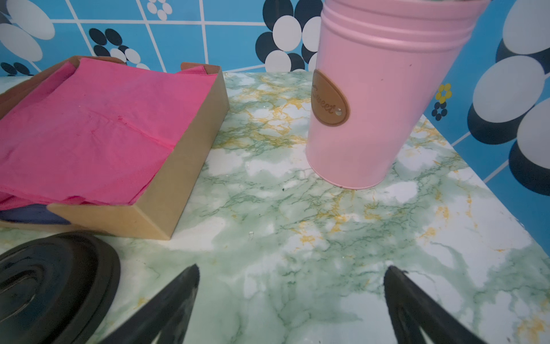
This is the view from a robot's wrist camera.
Along the approach direction, how far is the plain brown cardboard box at x=147, y=220 past the fingertips?
Answer:
0.052 metres.
How far does the plain brown cardboard box at x=147, y=220 sit to either side of the jaws?
Answer:
0.108 metres to the left.
